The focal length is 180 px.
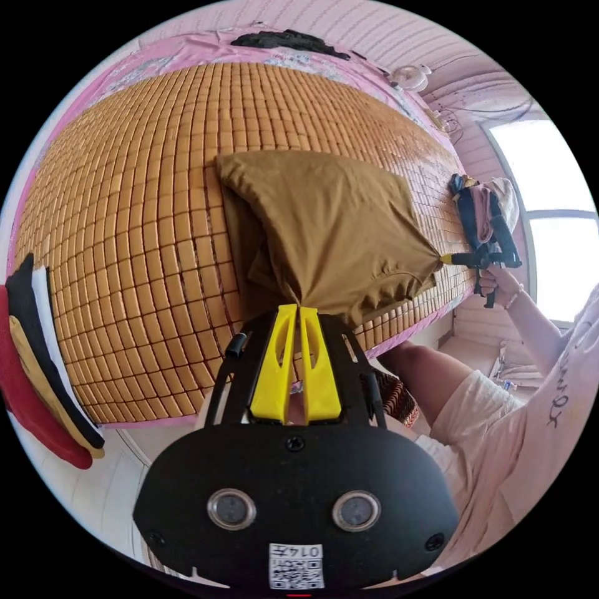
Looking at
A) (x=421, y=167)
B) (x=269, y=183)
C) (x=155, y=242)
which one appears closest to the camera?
(x=155, y=242)

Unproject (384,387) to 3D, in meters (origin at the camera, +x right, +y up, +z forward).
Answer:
(0.273, -0.268, 0.506)

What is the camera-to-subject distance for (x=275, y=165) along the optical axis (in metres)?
0.258

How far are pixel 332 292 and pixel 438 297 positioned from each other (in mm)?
458

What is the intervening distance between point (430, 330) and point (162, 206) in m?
2.160

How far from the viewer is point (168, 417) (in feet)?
0.723

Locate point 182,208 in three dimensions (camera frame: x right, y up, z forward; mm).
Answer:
(-183, 151, 210)

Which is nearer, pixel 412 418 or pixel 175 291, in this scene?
pixel 175 291

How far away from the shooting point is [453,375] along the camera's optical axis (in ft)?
1.262

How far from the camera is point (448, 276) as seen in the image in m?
0.528

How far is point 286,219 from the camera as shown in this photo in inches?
10.46

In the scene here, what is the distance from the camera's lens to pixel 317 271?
285 mm

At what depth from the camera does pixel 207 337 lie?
0.791 ft

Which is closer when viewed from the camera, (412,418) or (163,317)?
(163,317)

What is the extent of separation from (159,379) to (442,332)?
2.467m

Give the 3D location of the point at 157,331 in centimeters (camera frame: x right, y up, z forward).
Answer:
(-21.8, -3.7, 21.2)

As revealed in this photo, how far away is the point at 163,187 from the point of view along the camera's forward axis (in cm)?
19.4

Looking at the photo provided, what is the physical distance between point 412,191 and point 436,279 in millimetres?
306

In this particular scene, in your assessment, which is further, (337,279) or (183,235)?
(337,279)

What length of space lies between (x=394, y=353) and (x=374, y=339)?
0.351m

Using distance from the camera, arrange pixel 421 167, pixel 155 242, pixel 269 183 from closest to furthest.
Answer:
pixel 155 242 → pixel 269 183 → pixel 421 167

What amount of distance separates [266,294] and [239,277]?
47 mm

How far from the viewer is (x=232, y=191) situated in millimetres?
236
